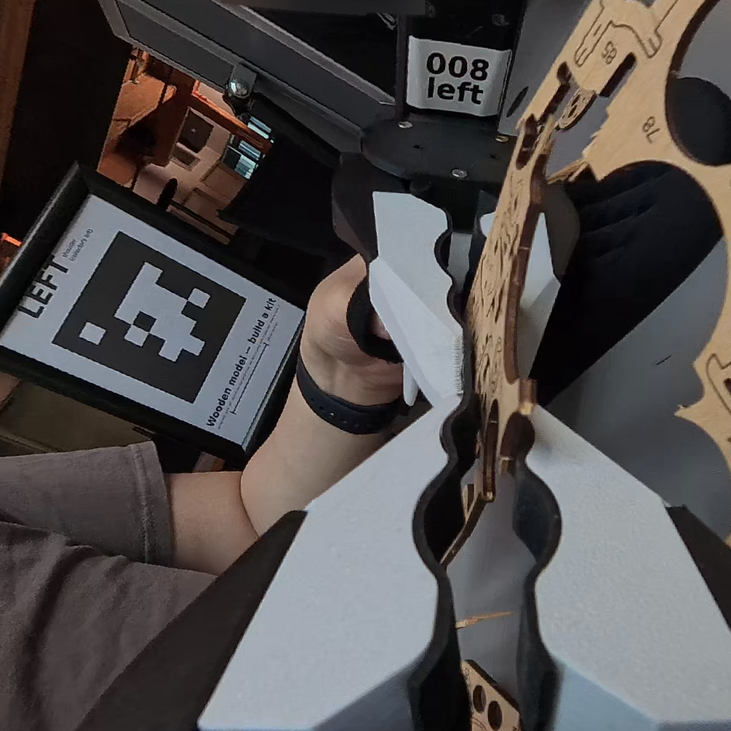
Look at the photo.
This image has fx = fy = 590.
Prompt: Tell me the distance between the camera and the surface at (329, 95). Answer in cm. Leave out the unit.
Response: 68.0

Prompt: Tell me the distance between the camera and the surface at (383, 133). Answer in cm. Leave out the unit.
Response: 25.1

Prompt: From this vantage point, how far off is the surface at (440, 204), in cm? Leave out the unit.
Response: 23.4

Prompt: Is the surface at (2, 681) nearer to the point the photo was taken from than the surface at (206, 428)? Return a boolean.
Response: true

Prompt: Farther one, the surface at (42, 497) or the surface at (146, 258)?
Response: surface at (146, 258)

Prompt: What's the straight distance from the surface at (146, 258) over to the surface at (440, 204), in cm? Leave out the unit.
Response: 62.4

Prompt: What's the straight distance from the surface at (329, 95) over to the surface at (42, 497), in cm? Leave out the unit.
Response: 48.0

